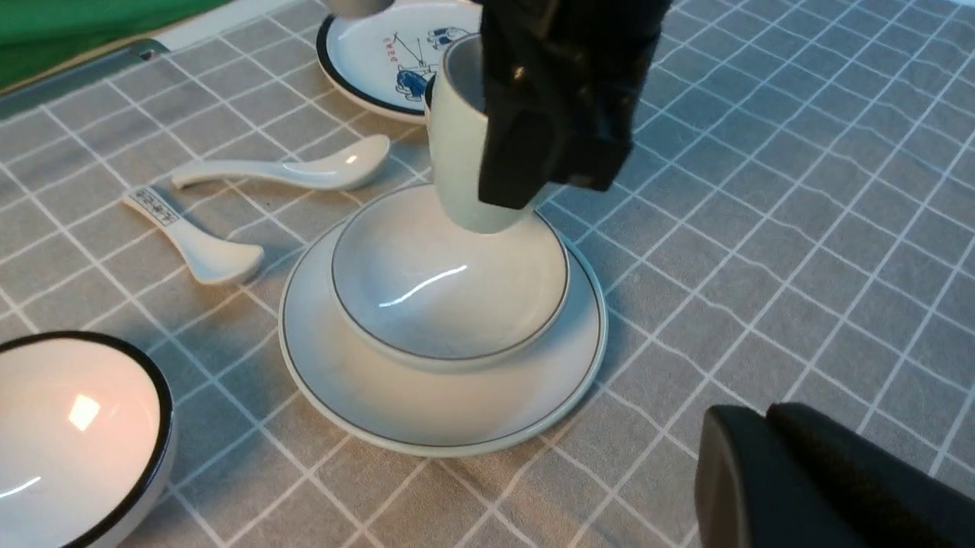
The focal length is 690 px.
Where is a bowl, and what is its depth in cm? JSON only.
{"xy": [452, 291], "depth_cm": 40.5}
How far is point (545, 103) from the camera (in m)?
0.22
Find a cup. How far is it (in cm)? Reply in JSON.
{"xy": [455, 119], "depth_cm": 29.3}
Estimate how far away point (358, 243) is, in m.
0.38
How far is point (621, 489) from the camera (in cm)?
34.3
